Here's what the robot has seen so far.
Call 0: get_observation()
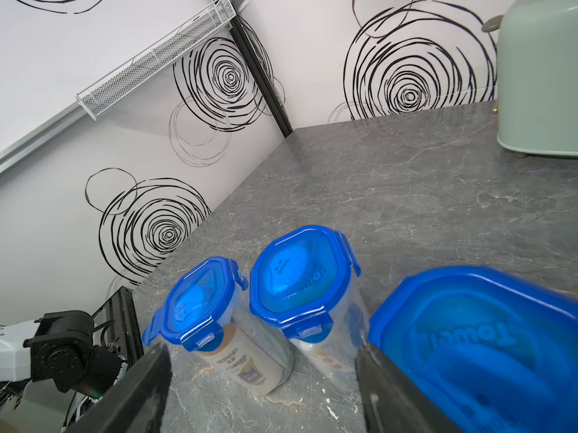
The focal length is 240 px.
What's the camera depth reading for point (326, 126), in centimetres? 74.6 centimetres
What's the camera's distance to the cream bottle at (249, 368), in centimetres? 25.4 centimetres
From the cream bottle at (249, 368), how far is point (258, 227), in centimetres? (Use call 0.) 31.3 centimetres
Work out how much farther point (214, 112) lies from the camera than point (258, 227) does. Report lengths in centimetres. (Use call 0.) 20.9 centimetres
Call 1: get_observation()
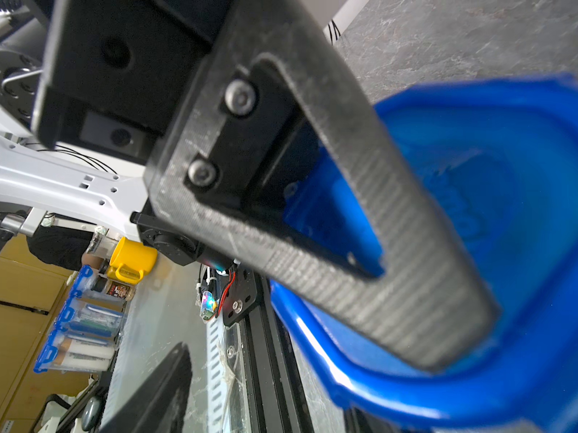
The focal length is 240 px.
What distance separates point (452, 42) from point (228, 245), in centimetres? 33.6 centimetres
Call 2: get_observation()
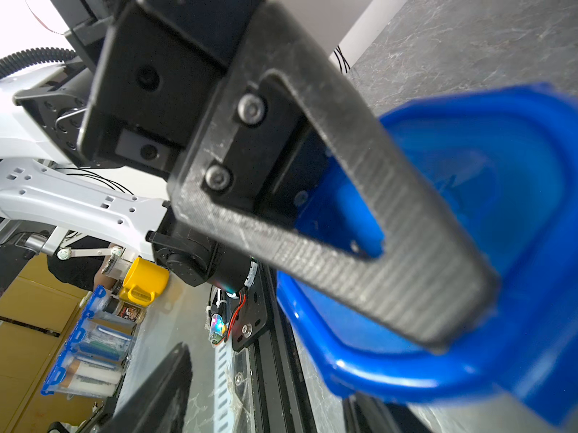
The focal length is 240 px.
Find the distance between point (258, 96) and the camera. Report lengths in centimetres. 6.4 centimetres
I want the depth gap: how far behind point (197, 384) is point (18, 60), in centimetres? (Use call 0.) 12.7 centimetres
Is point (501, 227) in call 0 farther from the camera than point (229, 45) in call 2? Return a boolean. True
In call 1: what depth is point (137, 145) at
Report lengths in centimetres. 7.0 centimetres
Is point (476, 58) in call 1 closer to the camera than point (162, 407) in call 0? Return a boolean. False
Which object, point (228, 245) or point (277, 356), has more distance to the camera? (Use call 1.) Point (277, 356)
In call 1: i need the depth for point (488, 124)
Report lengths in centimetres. 5.8 centimetres
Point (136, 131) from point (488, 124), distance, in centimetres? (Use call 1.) 8.9 centimetres
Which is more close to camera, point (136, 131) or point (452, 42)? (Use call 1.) Point (136, 131)
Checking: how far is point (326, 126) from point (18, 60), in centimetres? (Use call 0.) 74.5 centimetres
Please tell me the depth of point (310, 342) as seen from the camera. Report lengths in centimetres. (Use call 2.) 7.9 centimetres
